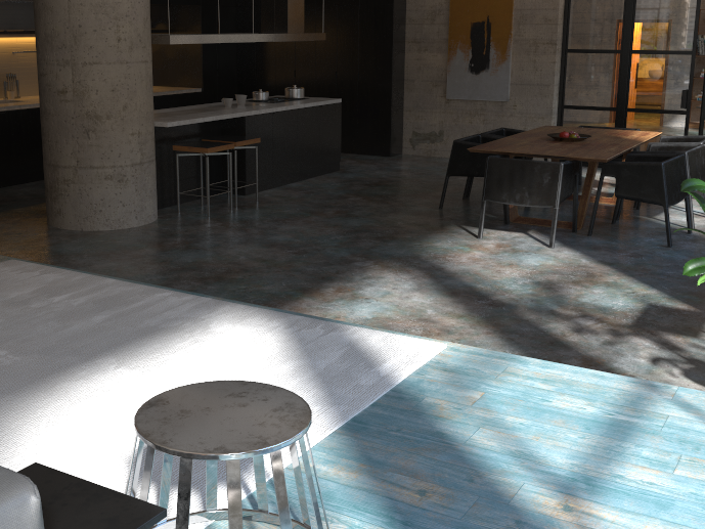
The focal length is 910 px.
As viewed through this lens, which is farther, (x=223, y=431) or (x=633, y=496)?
(x=633, y=496)

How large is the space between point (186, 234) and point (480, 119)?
5.99 metres

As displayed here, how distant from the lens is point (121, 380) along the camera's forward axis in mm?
3723

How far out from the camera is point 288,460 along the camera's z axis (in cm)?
308

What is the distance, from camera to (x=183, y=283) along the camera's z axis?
266 inches

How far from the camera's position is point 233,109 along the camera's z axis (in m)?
10.2

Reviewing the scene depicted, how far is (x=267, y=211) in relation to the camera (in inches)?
371

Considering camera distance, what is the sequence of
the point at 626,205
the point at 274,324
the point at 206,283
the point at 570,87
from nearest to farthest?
the point at 274,324 < the point at 206,283 < the point at 626,205 < the point at 570,87

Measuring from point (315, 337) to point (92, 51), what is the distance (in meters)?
4.87

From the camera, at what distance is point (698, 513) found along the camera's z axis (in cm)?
284

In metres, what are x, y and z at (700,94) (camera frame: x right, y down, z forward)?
(6.52, -3.20, 17.34)

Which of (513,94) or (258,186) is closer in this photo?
(258,186)

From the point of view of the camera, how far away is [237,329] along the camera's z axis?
4372mm

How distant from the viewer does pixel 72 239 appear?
8.06 m

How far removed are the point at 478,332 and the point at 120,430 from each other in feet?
9.94

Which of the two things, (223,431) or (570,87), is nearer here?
(223,431)

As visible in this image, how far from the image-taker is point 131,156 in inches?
332

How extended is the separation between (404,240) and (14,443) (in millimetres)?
5381

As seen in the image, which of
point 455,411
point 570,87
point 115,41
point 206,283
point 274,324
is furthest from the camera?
point 570,87

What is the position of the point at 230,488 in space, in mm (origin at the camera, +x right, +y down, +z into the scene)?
(-284, 521, 2117)

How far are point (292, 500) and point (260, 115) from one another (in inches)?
309

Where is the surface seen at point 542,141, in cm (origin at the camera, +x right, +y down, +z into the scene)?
(190, -123, 916)

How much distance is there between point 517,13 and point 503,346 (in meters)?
7.96
